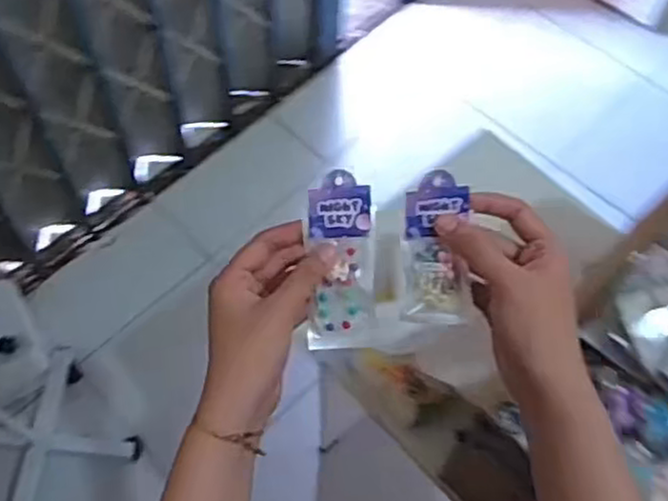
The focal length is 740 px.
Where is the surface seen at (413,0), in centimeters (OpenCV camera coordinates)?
(21.7, -70.0, 211.8)

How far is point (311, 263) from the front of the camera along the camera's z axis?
477 mm

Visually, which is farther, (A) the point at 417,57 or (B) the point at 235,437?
(A) the point at 417,57

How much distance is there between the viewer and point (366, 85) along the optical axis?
202.4 centimetres

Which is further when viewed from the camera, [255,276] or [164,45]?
[164,45]

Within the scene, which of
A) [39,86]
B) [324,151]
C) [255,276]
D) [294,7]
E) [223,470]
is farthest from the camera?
[324,151]

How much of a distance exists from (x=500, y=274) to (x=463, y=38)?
1.69m

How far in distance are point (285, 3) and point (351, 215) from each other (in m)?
1.38

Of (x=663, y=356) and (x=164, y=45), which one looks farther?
(x=164, y=45)

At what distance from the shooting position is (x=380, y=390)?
2.689 feet

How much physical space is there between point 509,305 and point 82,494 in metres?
1.22

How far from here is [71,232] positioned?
5.687 ft

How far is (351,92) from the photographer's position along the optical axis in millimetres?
2022

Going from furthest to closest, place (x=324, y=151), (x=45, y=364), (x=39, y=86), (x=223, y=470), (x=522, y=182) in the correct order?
(x=324, y=151)
(x=45, y=364)
(x=39, y=86)
(x=522, y=182)
(x=223, y=470)

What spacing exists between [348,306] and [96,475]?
1133 mm

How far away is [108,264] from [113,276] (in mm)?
34

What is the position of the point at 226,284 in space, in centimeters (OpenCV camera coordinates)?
(-7.1, 2.2, 48.1)

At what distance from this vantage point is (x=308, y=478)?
1484 mm

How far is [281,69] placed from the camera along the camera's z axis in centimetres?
193.4

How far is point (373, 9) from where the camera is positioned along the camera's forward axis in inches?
85.68

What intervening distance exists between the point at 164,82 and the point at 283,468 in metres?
0.87

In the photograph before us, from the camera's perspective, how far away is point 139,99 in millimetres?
1578

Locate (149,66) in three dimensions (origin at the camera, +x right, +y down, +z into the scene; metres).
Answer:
(-0.389, -0.387, 1.529)
